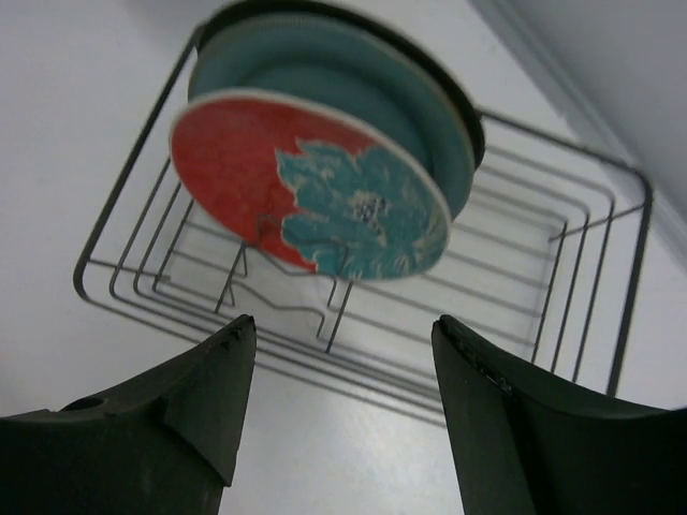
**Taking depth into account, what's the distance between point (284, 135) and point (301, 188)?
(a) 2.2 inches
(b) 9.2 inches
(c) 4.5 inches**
(a) 2.2 inches

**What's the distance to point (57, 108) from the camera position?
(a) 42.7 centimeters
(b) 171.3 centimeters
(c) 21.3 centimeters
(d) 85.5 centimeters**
(a) 42.7 centimeters

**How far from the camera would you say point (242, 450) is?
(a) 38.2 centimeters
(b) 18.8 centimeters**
(a) 38.2 centimeters

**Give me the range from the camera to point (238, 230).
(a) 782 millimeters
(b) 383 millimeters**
(b) 383 millimeters

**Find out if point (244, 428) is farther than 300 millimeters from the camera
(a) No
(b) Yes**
(b) Yes

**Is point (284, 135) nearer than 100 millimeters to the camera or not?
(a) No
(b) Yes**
(a) No

